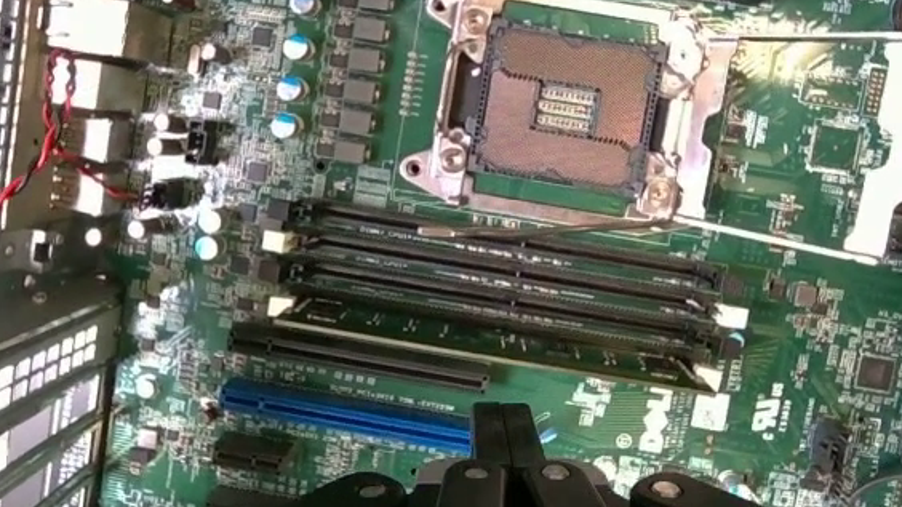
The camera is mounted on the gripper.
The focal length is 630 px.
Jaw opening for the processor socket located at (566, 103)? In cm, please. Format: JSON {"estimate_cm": 5.7}
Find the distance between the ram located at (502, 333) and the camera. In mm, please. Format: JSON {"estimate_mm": 210}
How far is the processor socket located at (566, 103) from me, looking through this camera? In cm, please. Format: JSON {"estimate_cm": 21.4}
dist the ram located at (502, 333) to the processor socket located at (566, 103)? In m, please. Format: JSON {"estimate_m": 0.080}
